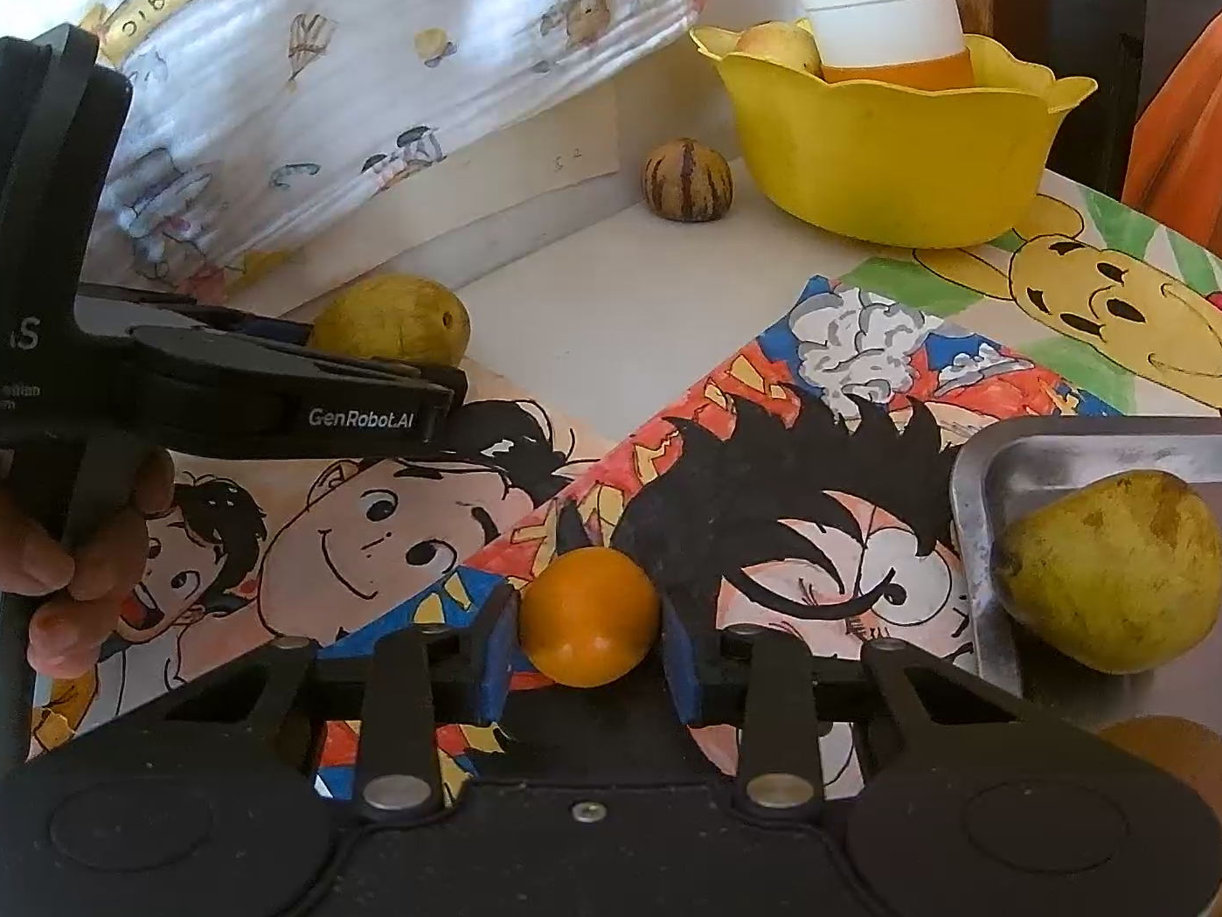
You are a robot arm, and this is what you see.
(1) Suppose the arm on whichever side of the frame is closer handles the metal tray at (1017,464). Is that the right-side arm?
(A) yes
(B) no
Solution: (A)
(2) Does a rightward nudge carry the metal tray at (1017,464) toward the centre or away from the centre of the image?
(A) toward the centre
(B) away from the centre
Solution: (B)
(3) Cutting the print down the middle and keeping only the left piece, would you still have most of the yellow bowl at (890,164)?
(A) yes
(B) no
Solution: (B)
(4) If a lamp at the camera lit two equally pale objects, which would get less light, the striped melon or the small orange fruit at (589,614)?
(A) the striped melon
(B) the small orange fruit
Solution: (A)
